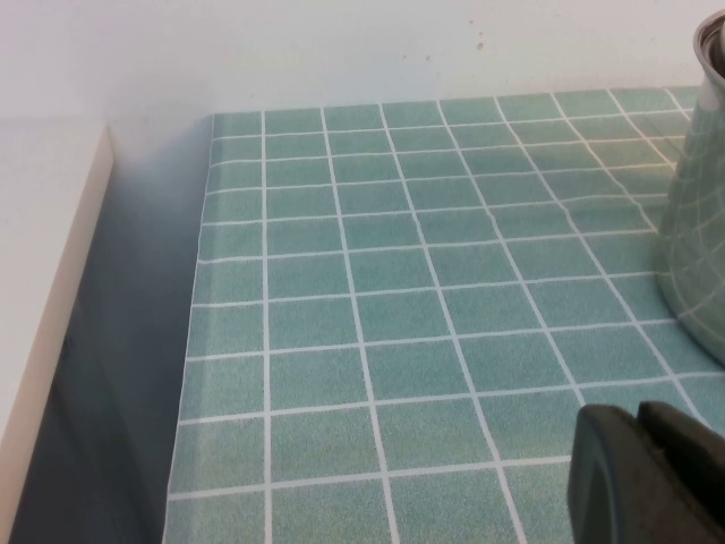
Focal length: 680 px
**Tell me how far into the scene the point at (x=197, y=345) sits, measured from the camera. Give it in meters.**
I'd estimate 0.358m.

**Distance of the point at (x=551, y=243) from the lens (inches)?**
16.7in, roughly.

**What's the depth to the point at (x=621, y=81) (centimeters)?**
I'd say 60.0cm.

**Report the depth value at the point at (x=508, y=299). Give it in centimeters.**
It's 38.2cm away.

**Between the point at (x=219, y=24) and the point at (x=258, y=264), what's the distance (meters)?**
Best guess: 0.233m.

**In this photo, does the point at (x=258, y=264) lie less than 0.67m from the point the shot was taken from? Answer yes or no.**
yes

